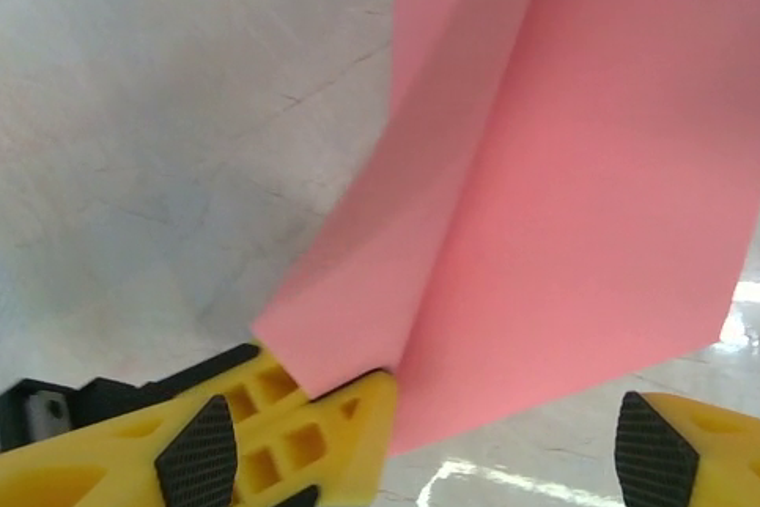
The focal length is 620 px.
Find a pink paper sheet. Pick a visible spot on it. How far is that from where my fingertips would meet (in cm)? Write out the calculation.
Where the fingertips would meet: at (424, 426), depth ≈ 9.3 cm
Pink paper sheet: at (587, 262), depth ≈ 15.9 cm
Forward = object depth − fingertip depth = 15.9 − 9.3 = 6.6 cm
Right of the fingertips ≈ 4.3 cm
Down from the fingertips ≈ -1.7 cm
Distance = √(forward² + right² + down²) = √(6.6² + 4.3² + (-1.7)²) = 8.1 cm
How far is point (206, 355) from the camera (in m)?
0.301
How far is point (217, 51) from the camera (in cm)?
21.7
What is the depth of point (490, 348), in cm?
18.6
